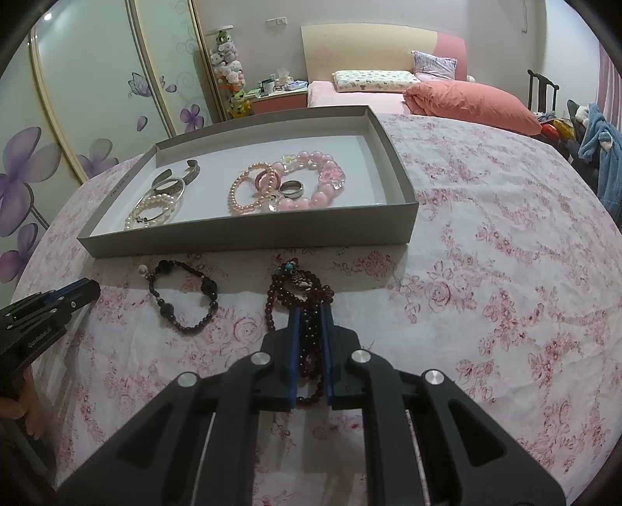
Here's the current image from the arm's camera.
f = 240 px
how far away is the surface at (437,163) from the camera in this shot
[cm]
21.5 centimeters from the camera.
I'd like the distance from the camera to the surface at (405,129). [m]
Estimated at 0.275 meters.
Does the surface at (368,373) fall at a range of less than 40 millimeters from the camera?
nope
